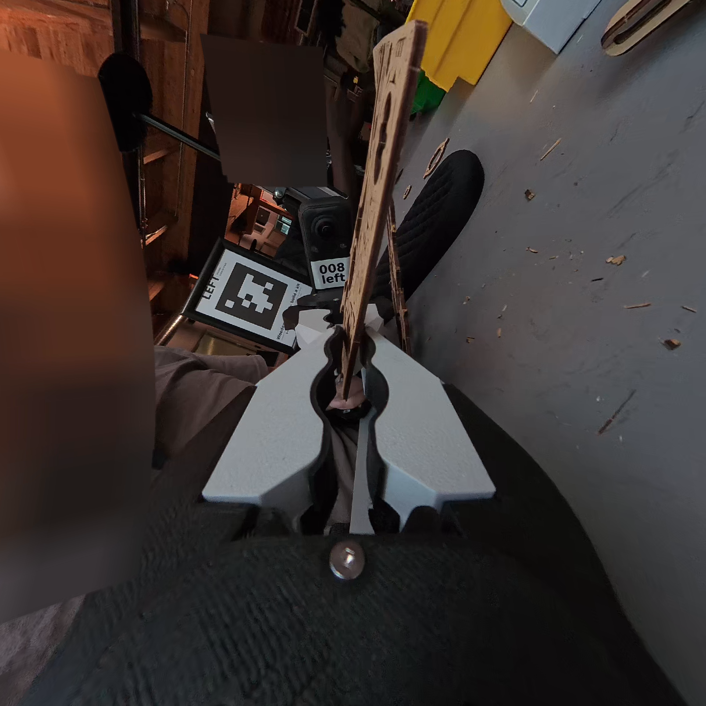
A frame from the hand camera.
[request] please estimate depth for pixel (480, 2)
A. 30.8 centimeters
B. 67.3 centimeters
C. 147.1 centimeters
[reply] A
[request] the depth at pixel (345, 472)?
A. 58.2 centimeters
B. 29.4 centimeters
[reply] B
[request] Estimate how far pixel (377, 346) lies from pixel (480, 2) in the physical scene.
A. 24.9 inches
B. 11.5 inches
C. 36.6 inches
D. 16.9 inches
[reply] D
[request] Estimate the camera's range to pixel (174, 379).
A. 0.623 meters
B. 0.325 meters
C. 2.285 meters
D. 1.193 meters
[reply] B
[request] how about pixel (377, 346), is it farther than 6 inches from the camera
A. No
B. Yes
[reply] A
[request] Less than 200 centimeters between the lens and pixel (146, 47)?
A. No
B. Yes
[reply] A
